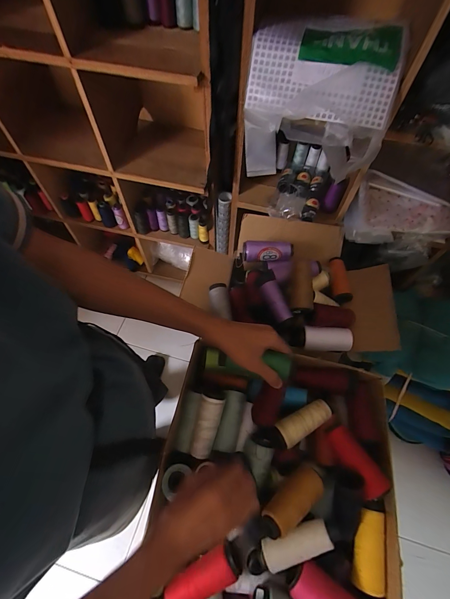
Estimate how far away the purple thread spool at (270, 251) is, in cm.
69.9
